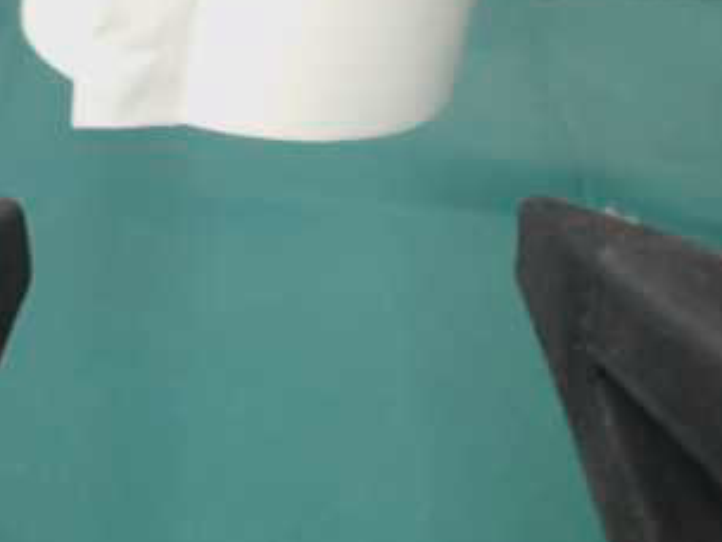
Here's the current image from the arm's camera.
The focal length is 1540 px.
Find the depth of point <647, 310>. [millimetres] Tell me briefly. Point <647, 310> sits about 119 mm away.
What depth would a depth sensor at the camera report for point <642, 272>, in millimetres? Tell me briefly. Somewhere near 124 mm.
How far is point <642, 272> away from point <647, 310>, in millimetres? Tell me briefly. Estimated: 5 mm.
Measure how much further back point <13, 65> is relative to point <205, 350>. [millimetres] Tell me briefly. 136 mm, approximately.
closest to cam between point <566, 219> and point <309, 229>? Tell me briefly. Looks like point <566, 219>.
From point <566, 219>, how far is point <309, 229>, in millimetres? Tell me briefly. It comes to 440 mm.
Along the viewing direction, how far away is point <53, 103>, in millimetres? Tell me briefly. 628 mm or so.
